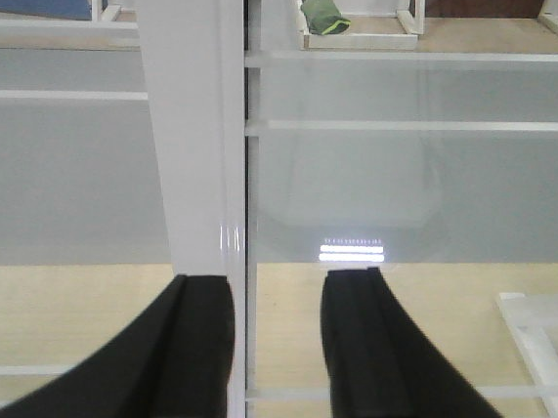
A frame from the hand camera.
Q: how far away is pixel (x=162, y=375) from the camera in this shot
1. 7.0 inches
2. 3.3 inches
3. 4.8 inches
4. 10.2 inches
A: 2. 3.3 inches
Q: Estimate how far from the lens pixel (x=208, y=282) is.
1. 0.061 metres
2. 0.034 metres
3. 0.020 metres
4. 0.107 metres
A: 4. 0.107 metres
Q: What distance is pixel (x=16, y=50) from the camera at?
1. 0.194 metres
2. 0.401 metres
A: 2. 0.401 metres
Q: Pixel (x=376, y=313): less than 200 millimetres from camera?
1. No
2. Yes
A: 2. Yes
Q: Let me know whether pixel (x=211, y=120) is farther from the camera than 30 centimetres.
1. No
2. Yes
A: 2. Yes
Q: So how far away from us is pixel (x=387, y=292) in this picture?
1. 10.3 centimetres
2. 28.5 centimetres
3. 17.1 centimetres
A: 1. 10.3 centimetres
